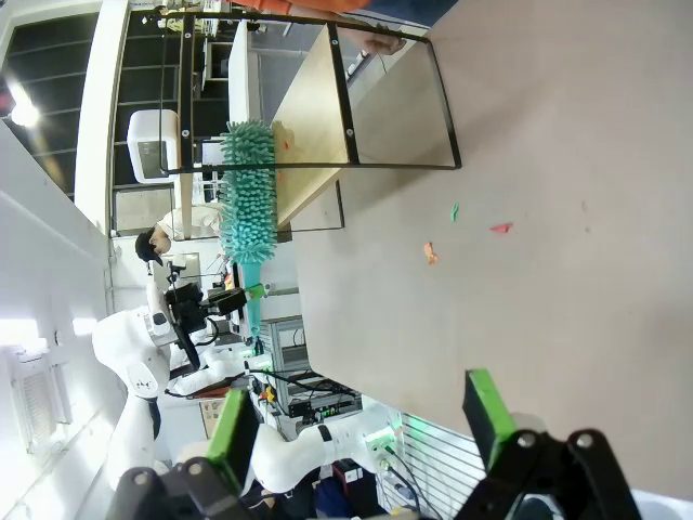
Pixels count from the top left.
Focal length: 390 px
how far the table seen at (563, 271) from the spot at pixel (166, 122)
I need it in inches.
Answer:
That's roughly 19.8 inches.
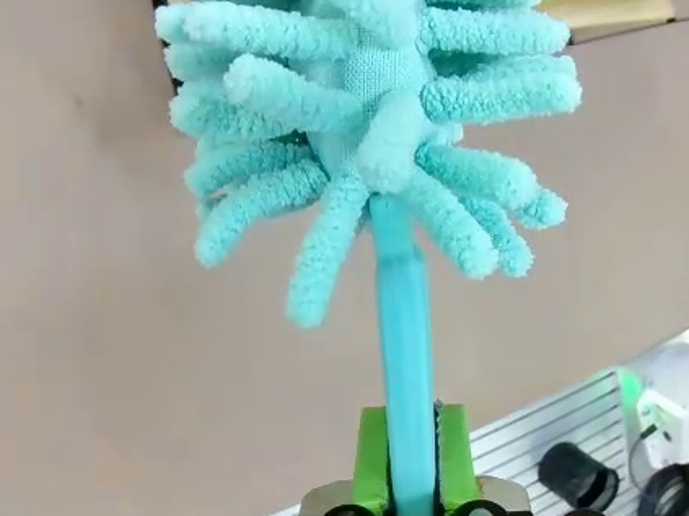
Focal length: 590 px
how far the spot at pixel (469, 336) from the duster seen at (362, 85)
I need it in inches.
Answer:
That's roughly 19.9 inches.
